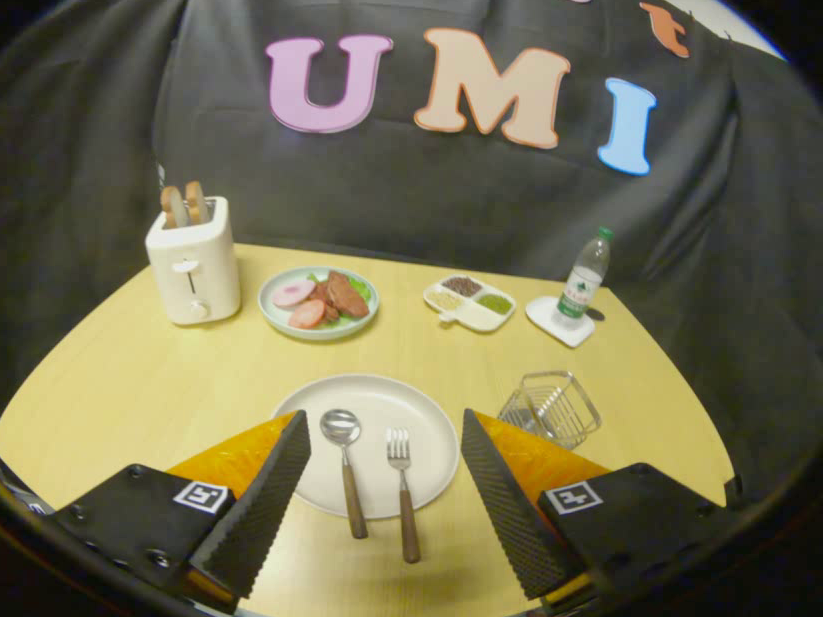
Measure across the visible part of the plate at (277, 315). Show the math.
Real span ~ 22.3 cm
Edge pixels: (258, 303), (379, 303)
Span in the image = 379 - 258 = 121 px
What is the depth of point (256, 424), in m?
0.341
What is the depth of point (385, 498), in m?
0.263
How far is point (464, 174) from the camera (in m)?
0.729
